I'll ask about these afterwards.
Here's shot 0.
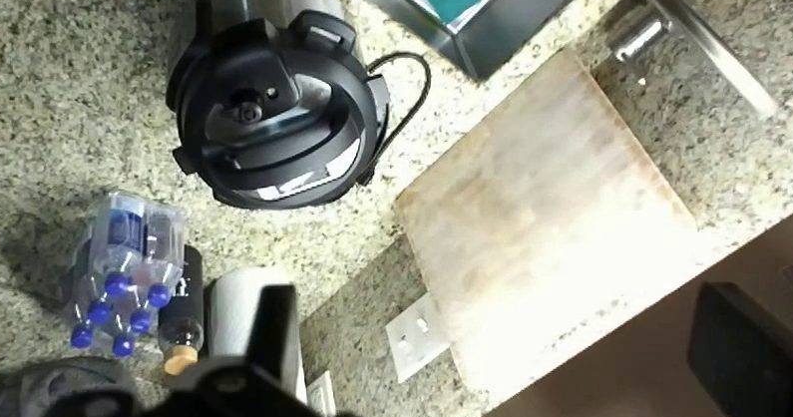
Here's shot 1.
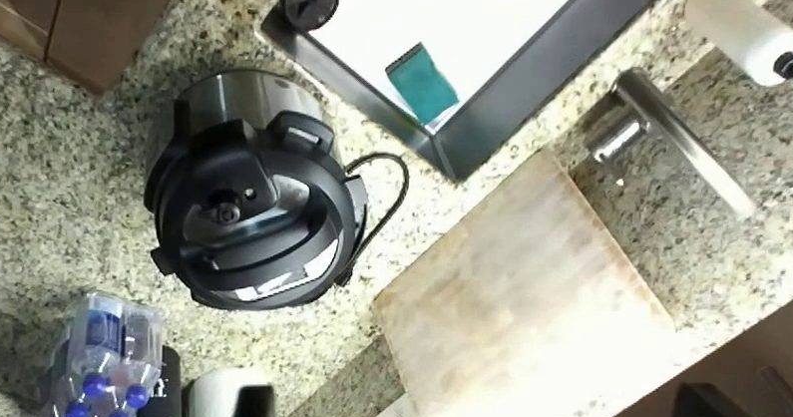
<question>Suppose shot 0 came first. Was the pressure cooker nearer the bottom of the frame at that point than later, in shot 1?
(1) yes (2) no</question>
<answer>2</answer>
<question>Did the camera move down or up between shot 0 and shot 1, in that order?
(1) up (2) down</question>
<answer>1</answer>
